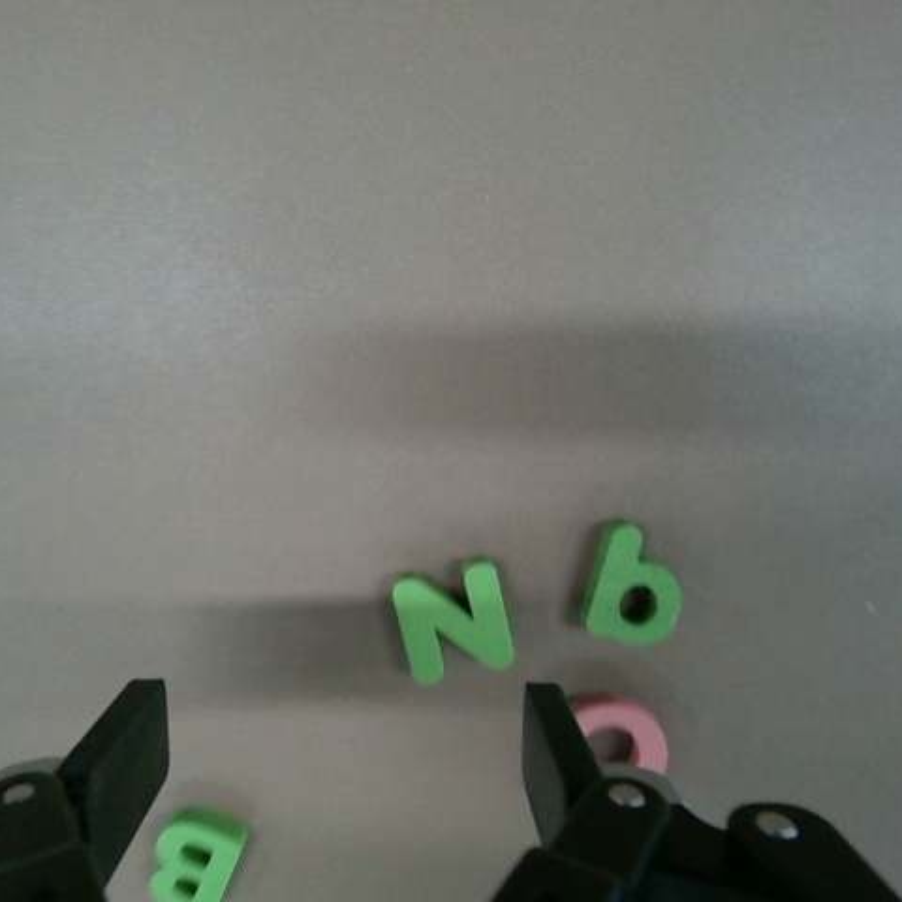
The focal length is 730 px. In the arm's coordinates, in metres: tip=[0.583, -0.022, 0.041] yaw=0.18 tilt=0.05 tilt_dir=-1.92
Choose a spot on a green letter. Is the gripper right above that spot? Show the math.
Green letter: at (427, 611)
Spot straight below the gripper: (359, 647)
Gap right in the picture ≈ 0.020 m
Gap up in the picture ≈ 0.013 m
Picture right, in the arm's axes = (cos(yaw), sin(yaw)) = (cos(0.18), sin(0.18)) = (0.984, 0.179)
Picture up, in the arm's axes = (-sin(yaw), cos(yaw)) = (-0.179, 0.984)
Move = gap right * picture right + gap up * picture up = 0.020 * (0.984, 0.179) + 0.013 * (-0.179, 0.984) = (0.017, 0.016) m
New position = tip + move = (0.583, -0.022) + (0.017, 0.016) = (0.600, -0.006) m
Length of the move = sqrt(0.017^2 + 0.016^2) = 0.023 m
Lined up (within 0.02 m)? 0.023 >= 0.02, so no
